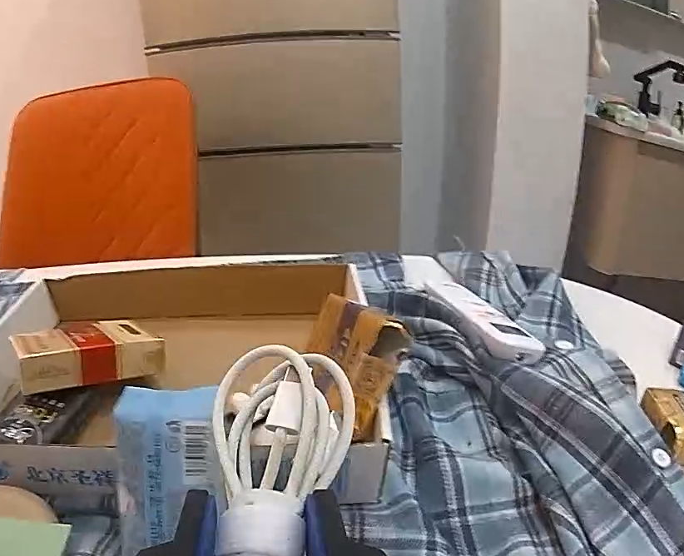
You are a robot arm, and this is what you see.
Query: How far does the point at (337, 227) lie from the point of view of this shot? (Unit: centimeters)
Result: 114 cm
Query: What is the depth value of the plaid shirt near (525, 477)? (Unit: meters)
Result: 0.24 m
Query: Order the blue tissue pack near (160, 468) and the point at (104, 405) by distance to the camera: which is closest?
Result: the blue tissue pack near (160, 468)
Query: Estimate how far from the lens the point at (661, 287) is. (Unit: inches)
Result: 72 in
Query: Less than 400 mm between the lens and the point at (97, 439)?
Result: yes
